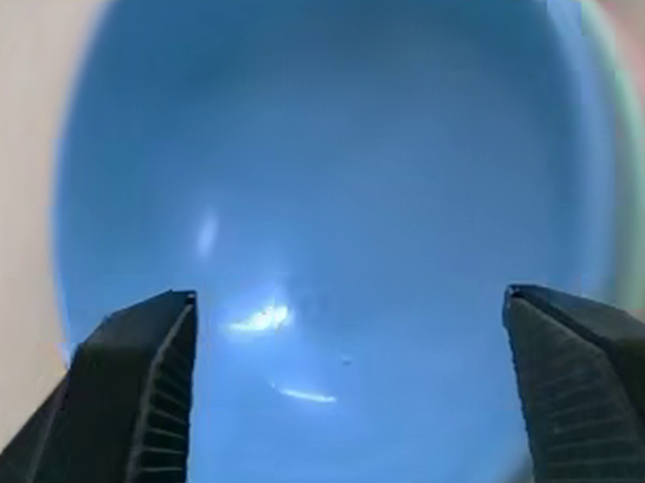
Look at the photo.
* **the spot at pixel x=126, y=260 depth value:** 22 cm.
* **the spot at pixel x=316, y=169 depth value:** 22 cm.
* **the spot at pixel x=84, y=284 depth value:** 21 cm.
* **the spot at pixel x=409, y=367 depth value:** 20 cm.
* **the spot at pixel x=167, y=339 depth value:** 8 cm.
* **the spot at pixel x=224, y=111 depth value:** 21 cm.
